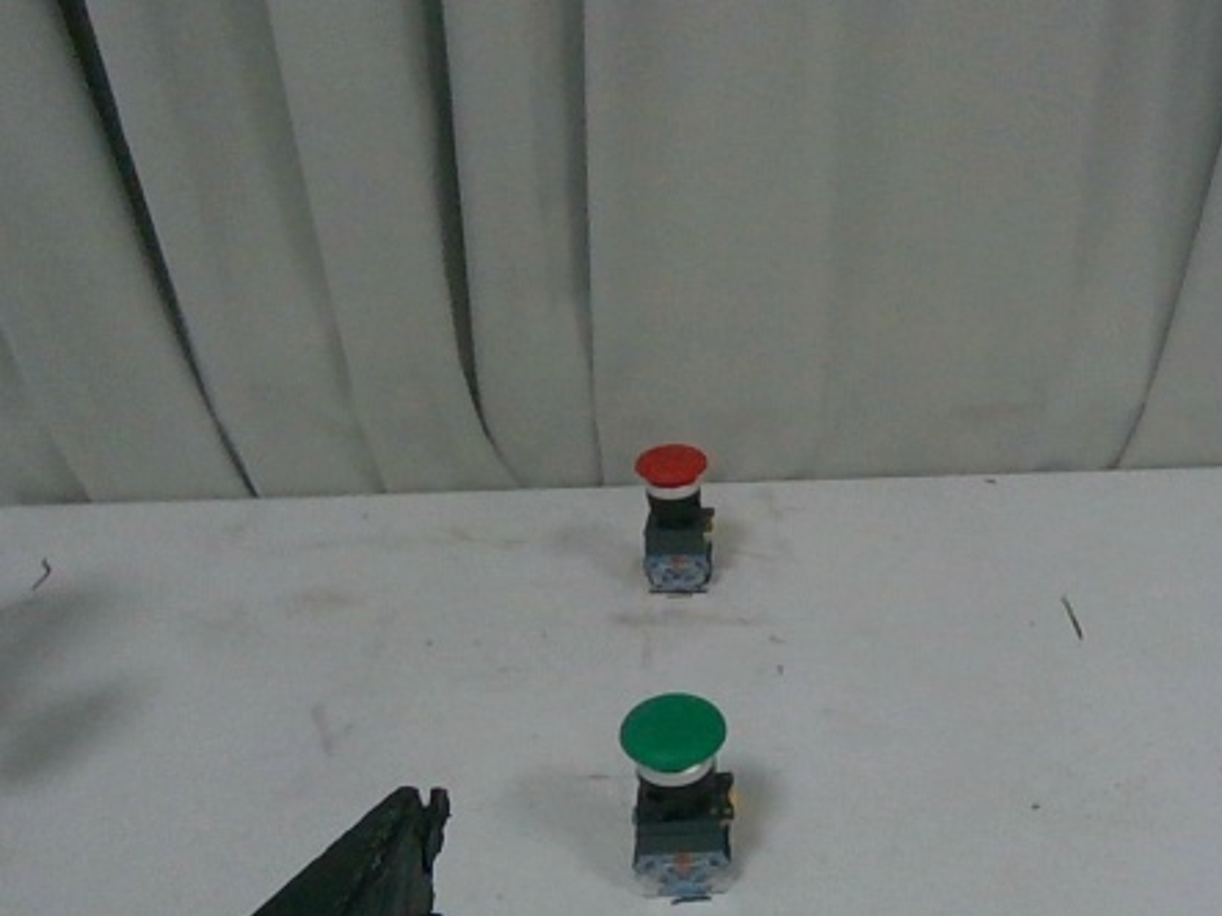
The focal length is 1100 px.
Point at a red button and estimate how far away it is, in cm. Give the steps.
Location: (668, 464)
Opposite edges: (635, 466), (704, 466)
Apparent span = 704 - 635 = 69 px
Real span ~ 3.6 cm
Depth = focal length * real span / apparent span = 1100 * 3.6 / 69 = 57.4 cm
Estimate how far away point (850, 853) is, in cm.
43.9
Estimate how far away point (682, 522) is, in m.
0.582
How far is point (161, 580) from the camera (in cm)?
62.4
